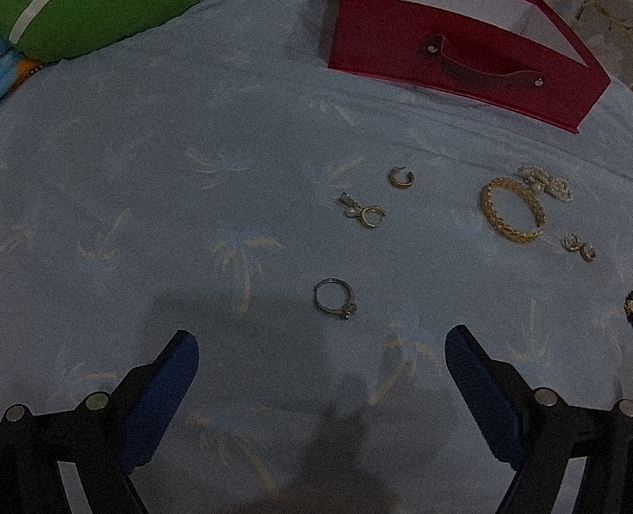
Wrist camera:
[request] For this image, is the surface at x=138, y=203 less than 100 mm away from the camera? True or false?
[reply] False
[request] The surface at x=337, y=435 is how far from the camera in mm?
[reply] 137 mm
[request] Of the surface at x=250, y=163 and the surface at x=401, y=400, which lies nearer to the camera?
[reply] The surface at x=401, y=400
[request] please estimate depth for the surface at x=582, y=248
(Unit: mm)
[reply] 208 mm
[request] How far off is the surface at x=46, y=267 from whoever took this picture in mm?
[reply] 160 mm
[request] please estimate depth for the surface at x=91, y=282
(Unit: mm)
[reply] 161 mm
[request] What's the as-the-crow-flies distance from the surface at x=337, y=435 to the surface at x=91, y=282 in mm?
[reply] 156 mm
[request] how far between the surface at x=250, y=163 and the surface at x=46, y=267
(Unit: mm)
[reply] 157 mm
